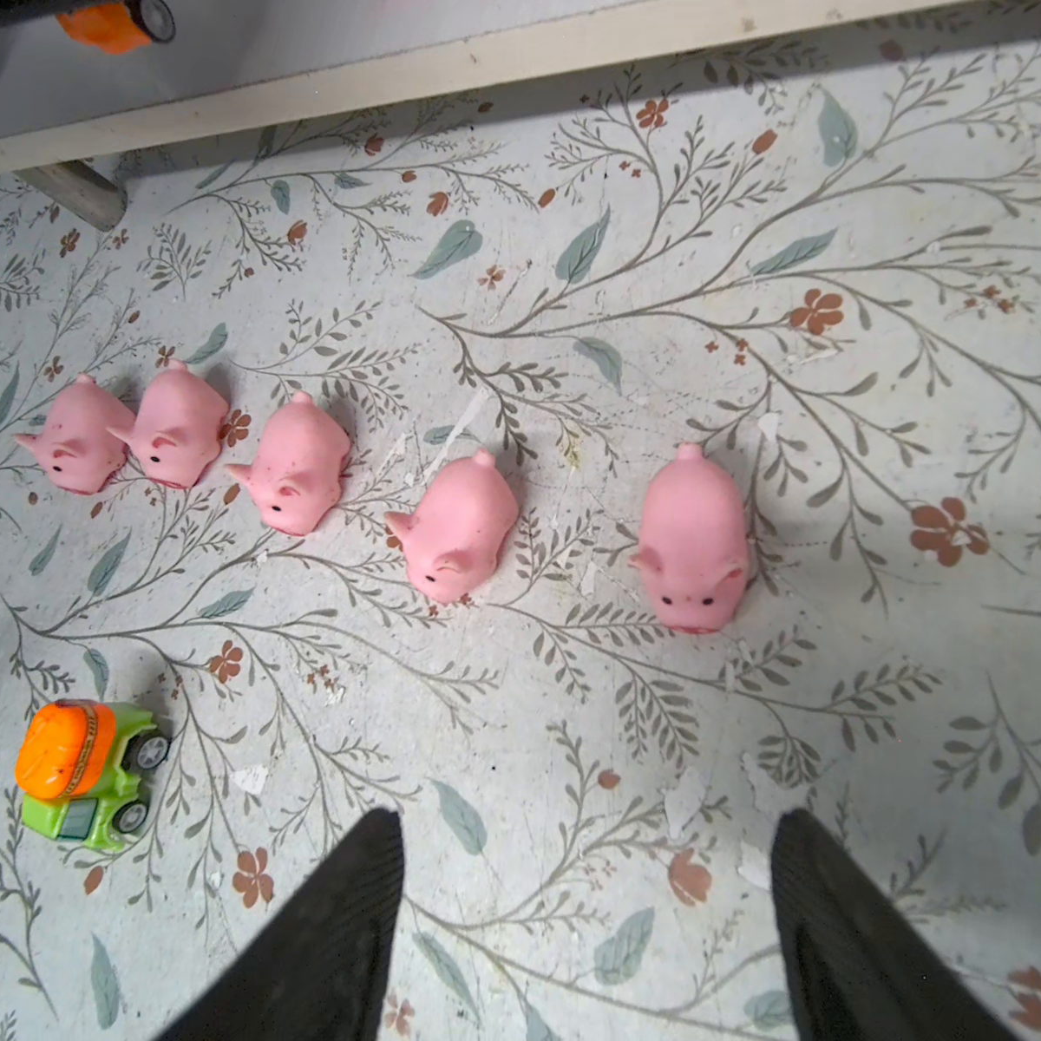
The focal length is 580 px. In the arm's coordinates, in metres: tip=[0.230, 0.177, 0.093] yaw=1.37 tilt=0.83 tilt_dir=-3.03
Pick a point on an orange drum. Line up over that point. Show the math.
Orange drum: pixel (72, 731)
Going straight down, the gripper lands at: (675, 780)
Gap right in the image ≈ -0.204 m
Gap up in the image ≈ 0.013 m
Image right, in the arm's axes = (cos(yaw), sin(yaw)) = (cos(1.37), sin(1.37)) = (0.199, 0.980)
Image up, in the arm's axes = (-sin(yaw), cos(yaw)) = (-0.980, 0.199)
Move = gap right × image right + gap up × image up = -0.204 × (0.199, 0.980) + 0.013 × (-0.980, 0.199) = (-0.053, -0.197) m
Target = tip + move = (0.230, 0.177) + (-0.053, -0.197) = (0.177, -0.020) m
Distance to move = √((-0.053)² + (-0.197)²) = 0.204 m
Already lined up (within 0.02 m)? 0.204 ≥ 0.02, so no
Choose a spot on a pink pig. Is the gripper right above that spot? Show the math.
Pink pig: pixel (465, 514)
Going straight down, the gripper lands at: (675, 780)
Gap right in the image ≈ -0.058 m
Gap up in the image ≈ 0.074 m
Image right, in the arm's axes = (cos(yaw), sin(yaw)) = (cos(1.37), sin(1.37)) = (0.199, 0.980)
Image up, in the arm's axes = (-sin(yaw), cos(yaw)) = (-0.980, 0.199)
Move = gap right × image right + gap up × image up = -0.058 × (0.199, 0.980) + 0.074 × (-0.980, 0.199) = (-0.084, -0.042) m
Target = tip + move = (0.230, 0.177) + (-0.084, -0.042) = (0.146, 0.135) m
Distance to move = √((-0.084)² + (-0.042)²) = 0.094 m
Lined up (within 0.02 m)? 0.094 ≥ 0.02, so no
